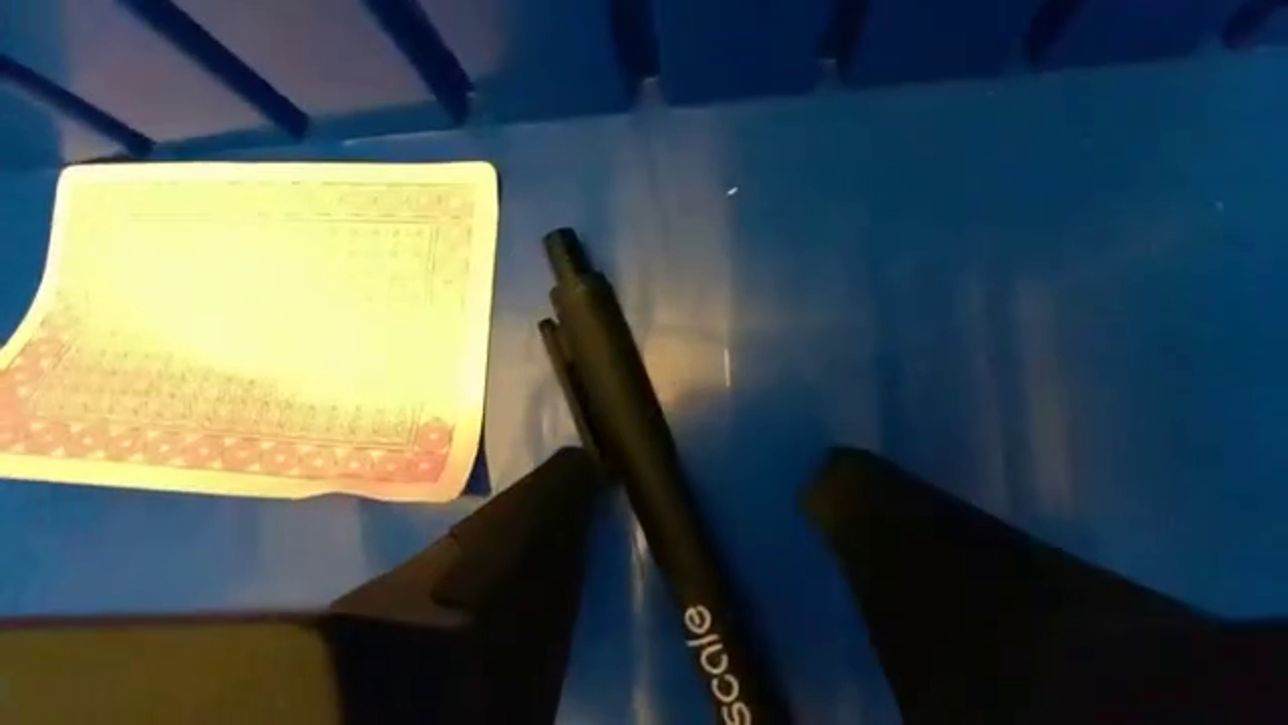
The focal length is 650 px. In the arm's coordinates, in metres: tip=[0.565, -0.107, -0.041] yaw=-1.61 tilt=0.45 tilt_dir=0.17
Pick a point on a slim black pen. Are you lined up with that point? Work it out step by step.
Slim black pen: pixel (640, 454)
Spot straight below the gripper: (718, 473)
Offset right in the image ≈ -0.012 m
Offset up in the image ≈ 0.004 m
Image right, in the arm's axes = (cos(yaw), sin(yaw)) = (cos(-1.61), sin(-1.61)) = (-0.039, -0.999)
Image up, in the arm's axes = (-sin(yaw), cos(yaw)) = (0.999, -0.039)
Move = offset right * image right + offset up * image up = -0.012 * (-0.039, -0.999) + 0.004 * (0.999, -0.039) = (0.004, 0.012) m
Goal = tip + move = (0.565, -0.107) + (0.004, 0.012) = (0.569, -0.095) m
Distance to move = sqrt(0.004^2 + 0.012^2) = 0.013 m
Lined up (within 0.02 m)? 0.013 < 0.02, so yes
